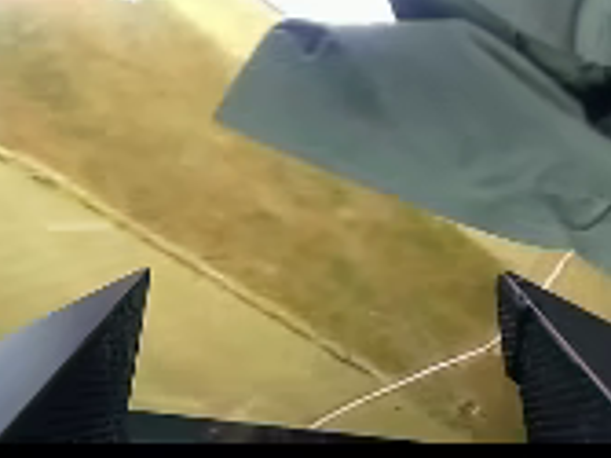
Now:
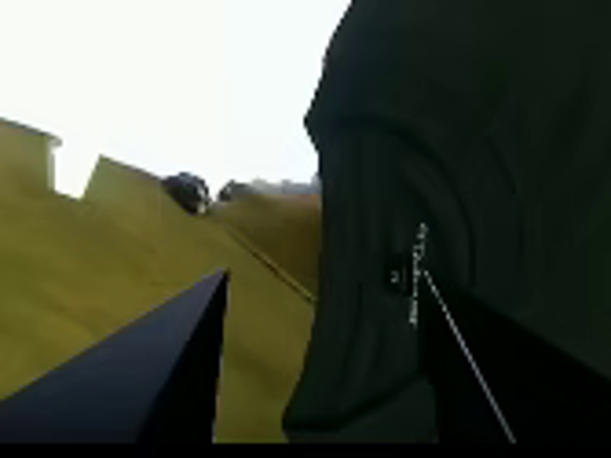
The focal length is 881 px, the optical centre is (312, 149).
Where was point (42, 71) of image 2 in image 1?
out of view
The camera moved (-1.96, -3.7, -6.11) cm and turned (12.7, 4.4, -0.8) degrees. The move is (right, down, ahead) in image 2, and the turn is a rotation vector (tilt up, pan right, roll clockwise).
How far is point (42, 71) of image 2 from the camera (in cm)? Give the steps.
Same point in image 1: out of view, so can't triangulate
Depth by eye ≈ 33.1 cm
